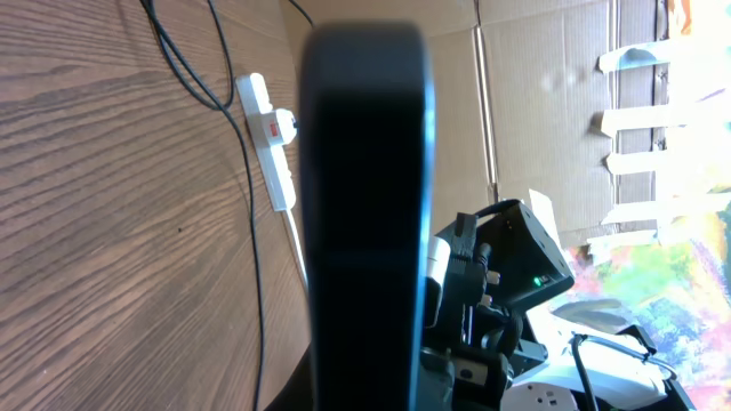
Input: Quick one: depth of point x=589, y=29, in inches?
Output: 33.6 in.
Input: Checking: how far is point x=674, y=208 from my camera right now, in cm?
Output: 97.9 cm.
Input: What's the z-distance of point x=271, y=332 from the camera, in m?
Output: 0.490 m.
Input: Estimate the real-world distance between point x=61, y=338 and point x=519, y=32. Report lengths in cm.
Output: 96.9 cm.
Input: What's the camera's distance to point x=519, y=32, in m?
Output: 0.860 m.
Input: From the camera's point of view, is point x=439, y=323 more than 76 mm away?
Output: Yes.
